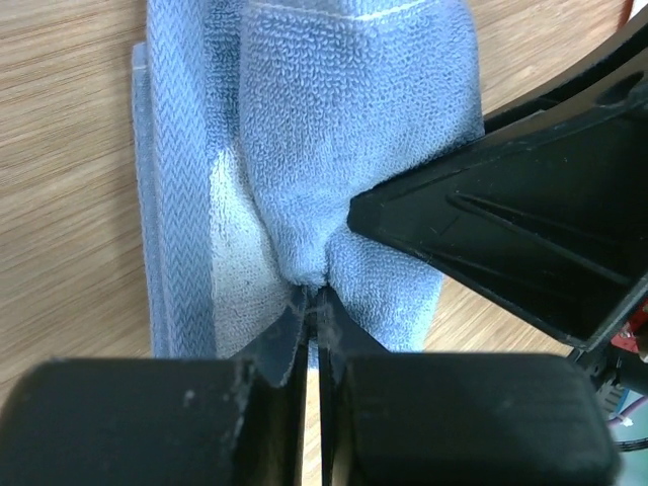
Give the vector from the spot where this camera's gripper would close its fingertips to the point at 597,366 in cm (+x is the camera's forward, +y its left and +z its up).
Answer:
(19.8, -24.5, -8.9)

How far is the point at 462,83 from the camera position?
108 mm

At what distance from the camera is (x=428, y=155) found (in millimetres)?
116

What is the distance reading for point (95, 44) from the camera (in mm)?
106

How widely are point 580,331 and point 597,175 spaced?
44mm

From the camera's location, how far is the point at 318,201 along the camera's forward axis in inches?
4.86

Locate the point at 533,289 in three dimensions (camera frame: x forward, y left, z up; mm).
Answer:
(119, -63, -13)

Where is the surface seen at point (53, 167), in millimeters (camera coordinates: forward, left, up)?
(107, 74, 21)

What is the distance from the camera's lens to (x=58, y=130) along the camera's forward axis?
106 mm

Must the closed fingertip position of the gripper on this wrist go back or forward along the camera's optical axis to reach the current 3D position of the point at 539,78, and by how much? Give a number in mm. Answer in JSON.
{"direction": "forward", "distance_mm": 73}

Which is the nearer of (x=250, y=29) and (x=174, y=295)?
(x=250, y=29)

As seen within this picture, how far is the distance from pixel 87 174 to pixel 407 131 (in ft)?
0.299

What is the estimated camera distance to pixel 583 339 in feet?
0.357

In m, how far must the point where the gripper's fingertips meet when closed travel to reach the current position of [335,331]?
0.052

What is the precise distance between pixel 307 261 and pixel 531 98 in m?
0.086

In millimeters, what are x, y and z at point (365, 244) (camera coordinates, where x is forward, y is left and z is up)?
(136, -14, 0)

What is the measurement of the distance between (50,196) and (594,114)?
13.8cm

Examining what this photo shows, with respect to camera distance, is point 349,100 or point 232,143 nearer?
point 349,100

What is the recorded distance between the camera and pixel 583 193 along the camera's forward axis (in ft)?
0.329

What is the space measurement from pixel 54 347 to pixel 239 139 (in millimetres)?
84

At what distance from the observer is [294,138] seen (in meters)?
0.110

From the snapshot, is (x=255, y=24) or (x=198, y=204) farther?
(x=198, y=204)

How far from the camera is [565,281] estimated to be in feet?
0.377

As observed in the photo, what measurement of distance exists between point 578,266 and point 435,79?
65 mm

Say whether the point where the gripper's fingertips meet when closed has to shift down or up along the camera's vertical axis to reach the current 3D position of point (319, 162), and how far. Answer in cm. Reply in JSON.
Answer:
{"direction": "up", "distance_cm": 4.2}
